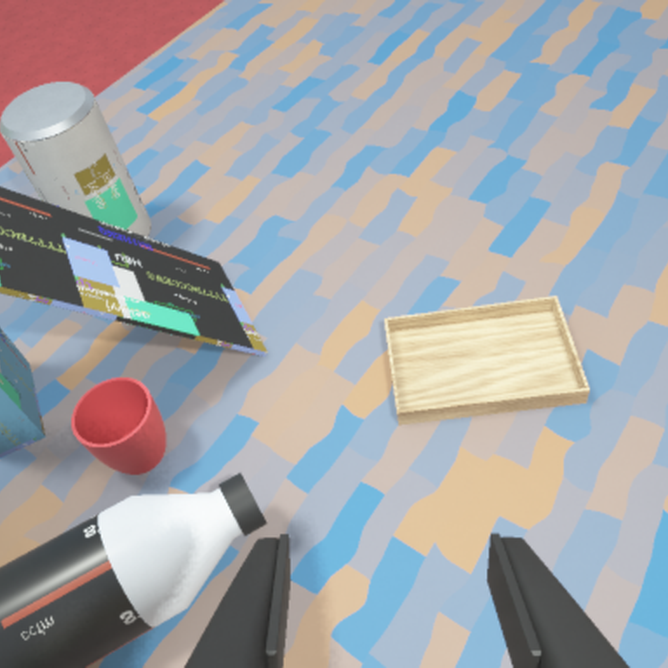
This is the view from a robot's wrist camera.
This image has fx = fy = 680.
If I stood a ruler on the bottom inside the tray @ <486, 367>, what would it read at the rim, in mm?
12
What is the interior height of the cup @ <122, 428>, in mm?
44
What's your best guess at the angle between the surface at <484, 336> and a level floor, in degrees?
0
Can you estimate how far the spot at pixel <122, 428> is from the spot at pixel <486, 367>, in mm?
228
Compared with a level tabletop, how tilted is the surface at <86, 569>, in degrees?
12
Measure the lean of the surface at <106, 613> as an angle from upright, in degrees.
37
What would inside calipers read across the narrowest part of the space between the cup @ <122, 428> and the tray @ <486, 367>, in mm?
137
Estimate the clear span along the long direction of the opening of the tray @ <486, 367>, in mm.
106
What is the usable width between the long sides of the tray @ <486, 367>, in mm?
68
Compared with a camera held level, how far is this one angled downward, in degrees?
51
